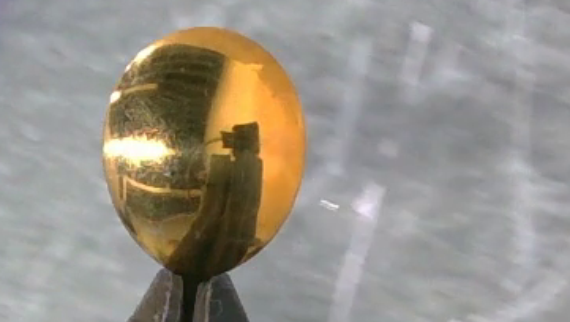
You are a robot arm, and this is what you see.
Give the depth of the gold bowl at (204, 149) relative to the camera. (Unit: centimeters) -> Looks like 12 cm.
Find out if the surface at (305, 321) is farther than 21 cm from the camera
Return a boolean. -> true
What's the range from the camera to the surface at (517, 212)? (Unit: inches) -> Approximately 15 in.
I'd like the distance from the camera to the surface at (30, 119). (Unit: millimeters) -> It's 643 mm away.
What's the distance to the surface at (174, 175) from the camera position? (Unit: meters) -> 0.12 m from the camera.
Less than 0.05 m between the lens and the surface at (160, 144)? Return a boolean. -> false
